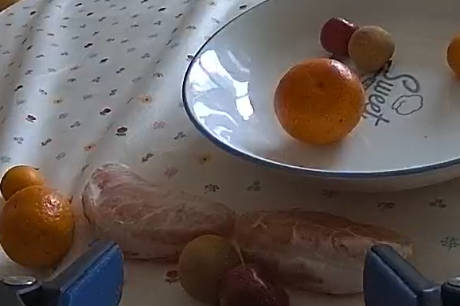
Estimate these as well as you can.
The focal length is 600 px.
> If the image is split into two equal columns numbered 0 and 1 from the right, which holds the white bowl located at (x=430, y=125), column 1 or column 0?
column 0
> If a marble started at the orange located at (x=319, y=100) and rolled straight toward the left edge of the photo, would it cross the photo's centre line?
yes
> If a gradient fades the image to black at its top edge, which of the orange located at (x=319, y=100) or the small red fruit located at (x=337, y=29) would be dimmed more?
the small red fruit
